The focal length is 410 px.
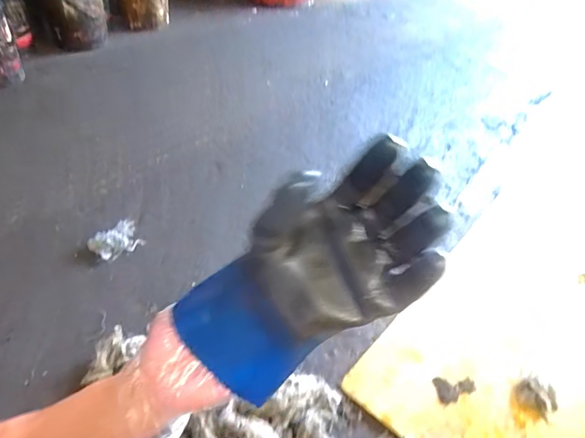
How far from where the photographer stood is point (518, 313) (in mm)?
1111

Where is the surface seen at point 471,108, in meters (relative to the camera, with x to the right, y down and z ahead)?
(0.826, -0.508, 1.895)

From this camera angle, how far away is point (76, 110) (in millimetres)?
1517

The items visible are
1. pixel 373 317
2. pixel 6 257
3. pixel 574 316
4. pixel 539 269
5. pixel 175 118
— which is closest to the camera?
pixel 373 317

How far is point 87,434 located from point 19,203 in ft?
3.173

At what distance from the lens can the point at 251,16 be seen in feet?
7.204

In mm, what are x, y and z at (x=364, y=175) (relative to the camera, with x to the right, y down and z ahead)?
(50, -30, 286)

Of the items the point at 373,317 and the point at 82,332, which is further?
the point at 82,332

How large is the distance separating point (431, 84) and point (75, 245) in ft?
5.712

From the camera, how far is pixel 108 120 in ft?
4.889

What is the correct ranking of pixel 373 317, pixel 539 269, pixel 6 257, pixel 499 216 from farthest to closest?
pixel 499 216, pixel 539 269, pixel 6 257, pixel 373 317

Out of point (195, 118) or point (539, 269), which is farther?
point (195, 118)

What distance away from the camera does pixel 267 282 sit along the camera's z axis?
305 millimetres

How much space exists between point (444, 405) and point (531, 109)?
158.7 centimetres

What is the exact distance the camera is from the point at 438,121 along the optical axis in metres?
1.764

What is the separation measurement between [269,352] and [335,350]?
681 millimetres

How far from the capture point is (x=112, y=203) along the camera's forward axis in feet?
3.994

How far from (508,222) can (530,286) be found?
0.267 metres

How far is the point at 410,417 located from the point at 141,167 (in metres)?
1.045

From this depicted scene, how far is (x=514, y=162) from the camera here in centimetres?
158.3

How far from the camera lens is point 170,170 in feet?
4.500

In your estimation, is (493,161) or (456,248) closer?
(456,248)

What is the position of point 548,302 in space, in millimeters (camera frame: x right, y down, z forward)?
(715, 235, 1150)
